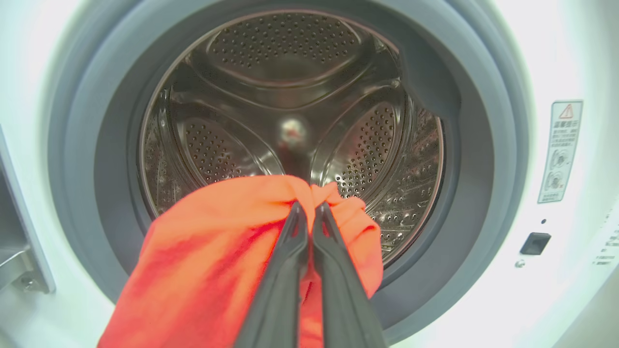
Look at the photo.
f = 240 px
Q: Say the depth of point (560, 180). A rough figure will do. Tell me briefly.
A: From the viewpoint of this photo, point (560, 180) is 16cm away.
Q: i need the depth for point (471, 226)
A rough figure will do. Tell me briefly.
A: Seen from the camera, point (471, 226) lies at a depth of 18cm.
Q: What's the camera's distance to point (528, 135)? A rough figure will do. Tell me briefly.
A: Point (528, 135) appears at a camera distance of 15cm.
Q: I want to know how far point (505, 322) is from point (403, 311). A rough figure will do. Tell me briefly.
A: Measured point to point, point (505, 322) and point (403, 311) are 10cm apart.
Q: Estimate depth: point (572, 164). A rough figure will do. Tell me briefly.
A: Point (572, 164) appears at a camera distance of 16cm.
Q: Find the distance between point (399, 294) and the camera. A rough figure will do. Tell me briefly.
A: In this image, the depth of point (399, 294) is roughly 22cm.
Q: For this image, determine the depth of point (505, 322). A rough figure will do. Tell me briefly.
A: Relative to the camera, point (505, 322) sits at a depth of 21cm.
